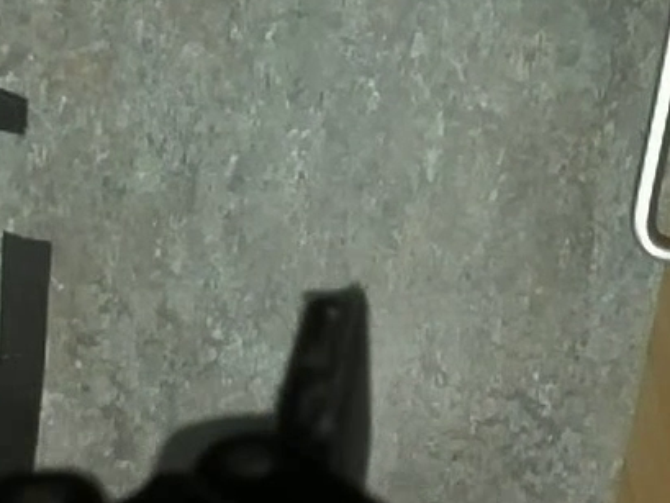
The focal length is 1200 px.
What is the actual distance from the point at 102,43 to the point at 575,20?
444 millimetres

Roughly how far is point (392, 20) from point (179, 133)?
0.236 meters

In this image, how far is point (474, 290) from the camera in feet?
3.987

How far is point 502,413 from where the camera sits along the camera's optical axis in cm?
127.1

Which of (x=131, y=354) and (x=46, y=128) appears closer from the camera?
(x=46, y=128)

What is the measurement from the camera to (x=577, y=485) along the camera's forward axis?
1.298 meters

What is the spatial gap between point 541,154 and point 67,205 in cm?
47.1

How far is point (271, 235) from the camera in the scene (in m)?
1.212

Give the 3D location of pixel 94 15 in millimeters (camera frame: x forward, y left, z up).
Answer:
(1137, 223, 221)

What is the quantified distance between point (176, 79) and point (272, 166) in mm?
124

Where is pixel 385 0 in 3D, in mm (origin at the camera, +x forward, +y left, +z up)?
(1101, -47, 232)

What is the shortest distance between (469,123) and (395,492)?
0.429 meters

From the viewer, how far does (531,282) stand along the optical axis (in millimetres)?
1205

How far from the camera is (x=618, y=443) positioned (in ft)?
4.177

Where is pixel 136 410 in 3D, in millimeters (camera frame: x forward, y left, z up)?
(1314, 208, -167)

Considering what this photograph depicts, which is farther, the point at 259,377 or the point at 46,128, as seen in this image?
the point at 259,377

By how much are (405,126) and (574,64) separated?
172mm

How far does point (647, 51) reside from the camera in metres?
1.095

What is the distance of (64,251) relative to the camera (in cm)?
124.5

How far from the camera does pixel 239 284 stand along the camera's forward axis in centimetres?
124.0
